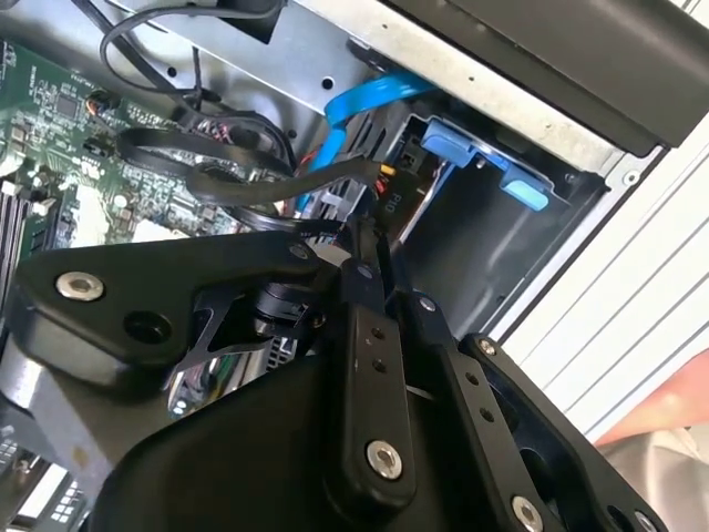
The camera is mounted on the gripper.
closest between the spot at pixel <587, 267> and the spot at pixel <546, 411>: the spot at pixel <546, 411>
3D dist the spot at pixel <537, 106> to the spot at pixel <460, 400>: 9.0 centimeters
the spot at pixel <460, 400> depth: 8.8 centimeters
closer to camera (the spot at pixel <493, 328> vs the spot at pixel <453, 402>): the spot at pixel <453, 402>
